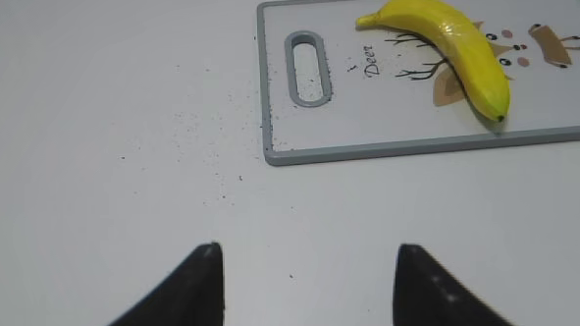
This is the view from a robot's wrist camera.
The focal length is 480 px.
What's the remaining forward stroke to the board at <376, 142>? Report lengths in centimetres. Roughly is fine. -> 29
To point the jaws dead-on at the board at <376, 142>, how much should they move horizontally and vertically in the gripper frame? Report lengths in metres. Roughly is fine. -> 0.06 right, then 0.07 down
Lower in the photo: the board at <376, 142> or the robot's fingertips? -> the robot's fingertips
